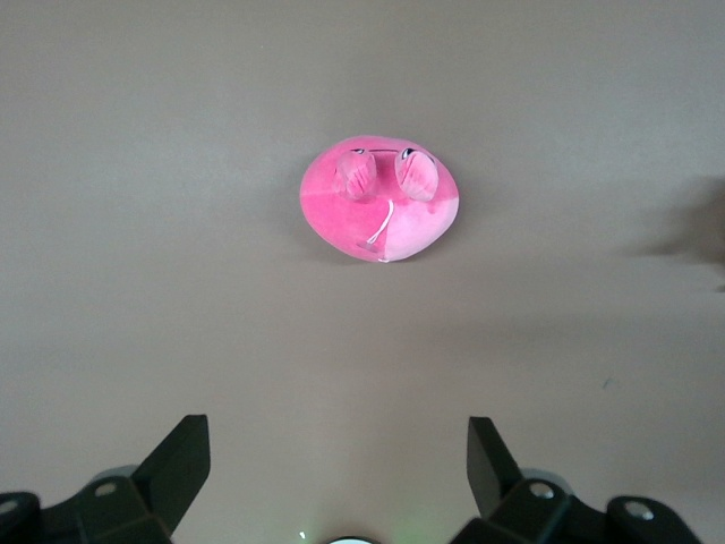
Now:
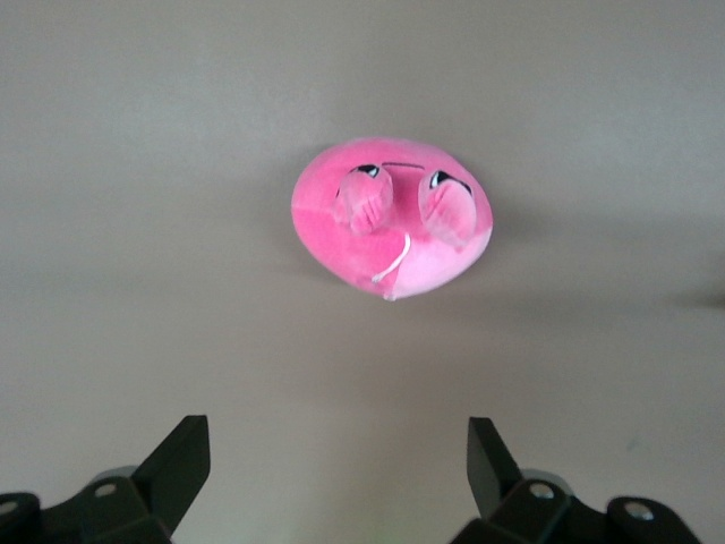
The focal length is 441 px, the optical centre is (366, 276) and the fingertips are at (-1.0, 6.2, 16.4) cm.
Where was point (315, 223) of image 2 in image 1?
[319, 205]
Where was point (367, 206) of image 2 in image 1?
[357, 173]
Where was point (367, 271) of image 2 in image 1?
[363, 236]
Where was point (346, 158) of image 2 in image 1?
[339, 150]
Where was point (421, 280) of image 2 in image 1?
[406, 240]
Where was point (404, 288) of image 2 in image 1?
[394, 249]
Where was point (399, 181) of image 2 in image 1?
[380, 161]
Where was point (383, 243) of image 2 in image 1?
[373, 209]
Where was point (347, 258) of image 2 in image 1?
[346, 227]
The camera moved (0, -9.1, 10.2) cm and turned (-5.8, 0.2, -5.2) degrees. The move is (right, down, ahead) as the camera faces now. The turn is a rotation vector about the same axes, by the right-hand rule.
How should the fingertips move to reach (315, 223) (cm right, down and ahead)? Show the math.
Same point in image 1: (319, 205)
Lens distortion: small
Corrected for the turn = (319, 205) rotated by (5.8, -0.2, 5.2) degrees = (325, 154)
Shift in y = 154 - 223 = -69 px
Pixels from centre = 154 - 276 = -122 px
Depth = (focal length * move down - pixels from centre * move ahead) / shift = (441 * (-9.1) - (-122) * 10.2) / (-69) = (-4013.1 - (-1244.4)) / (-69) = -2768.7 / (-69) = 40.1 cm
Right of the camera = (x - centre x) * depth / focal length = (315 - 366) * 40.1 / 441 = -4.6 cm
Down from the camera = (y - centre y) * depth / focal length = (223 - 276) * 40.1 / 441 = -4.8 cm
From the fingertips = (right, down, depth) - fingertips = (-4.6, -4.8, 40.1) - (-1.0, 6.2, 16.4) = (-3.6, -11.0, 23.7) cm
Between the fingers? no
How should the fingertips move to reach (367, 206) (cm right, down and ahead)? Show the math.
Same point in image 1: (357, 173)
Lens distortion: small
Corrected for the turn = (357, 173) rotated by (5.8, -0.2, 5.2) degrees = (367, 124)
Shift in y = 124 - 206 = -82 px
Pixels from centre = 124 - 276 = -152 px
Depth = (focal length * move down - pixels from centre * move ahead) / shift = (441 * (-9.1) - (-152) * 10.2) / (-82) = (-4013.1 - (-1550.4)) / (-82) = -2462.7 / (-82) = 30.0 cm
Right of the camera = (x - centre x) * depth / focal length = (367 - 366) * 30.0 / 441 = 0.1 cm
Down from the camera = (y - centre y) * depth / focal length = (206 - 276) * 30.0 / 441 = -4.8 cm
From the fingertips = (right, down, depth) - fingertips = (0.1, -4.8, 30.0) - (-1.0, 6.2, 16.4) = (1.1, -11.0, 13.6) cm
Between the fingers? no
